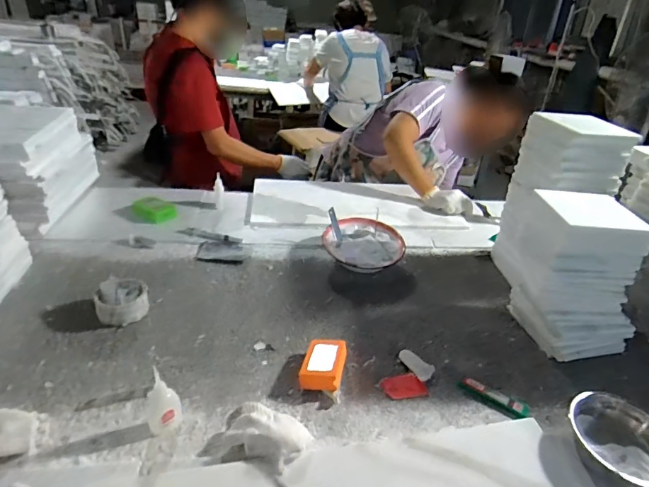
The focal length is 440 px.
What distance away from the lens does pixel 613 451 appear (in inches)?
22.24

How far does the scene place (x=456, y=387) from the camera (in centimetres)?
69.6

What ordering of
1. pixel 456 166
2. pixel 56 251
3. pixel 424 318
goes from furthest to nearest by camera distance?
pixel 456 166 → pixel 56 251 → pixel 424 318

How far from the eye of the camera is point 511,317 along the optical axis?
2.886 feet

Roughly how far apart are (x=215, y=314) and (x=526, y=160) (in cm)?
73.7

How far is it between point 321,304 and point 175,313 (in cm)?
27.6

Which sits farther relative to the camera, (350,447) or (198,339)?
(198,339)

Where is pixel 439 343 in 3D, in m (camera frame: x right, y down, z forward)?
(0.217, 0.187, 0.800)

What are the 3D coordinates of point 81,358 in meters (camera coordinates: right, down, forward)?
(-0.387, 0.184, 0.729)

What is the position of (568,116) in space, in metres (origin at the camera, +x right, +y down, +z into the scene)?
(0.581, -0.302, 0.992)

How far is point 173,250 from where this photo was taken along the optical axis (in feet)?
3.36

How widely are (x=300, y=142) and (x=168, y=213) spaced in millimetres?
1460

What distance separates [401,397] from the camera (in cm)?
68.2

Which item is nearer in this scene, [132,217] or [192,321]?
[192,321]

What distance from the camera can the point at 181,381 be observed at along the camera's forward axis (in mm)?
692

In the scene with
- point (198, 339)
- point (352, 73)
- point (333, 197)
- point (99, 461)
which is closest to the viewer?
point (99, 461)

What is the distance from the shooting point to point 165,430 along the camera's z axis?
2.020 ft

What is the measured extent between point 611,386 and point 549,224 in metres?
0.31

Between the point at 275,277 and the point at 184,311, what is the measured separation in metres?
0.20

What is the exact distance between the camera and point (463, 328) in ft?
2.74

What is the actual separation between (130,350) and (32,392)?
5.39 inches

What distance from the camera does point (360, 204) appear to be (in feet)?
4.29

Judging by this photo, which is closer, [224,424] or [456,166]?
[224,424]
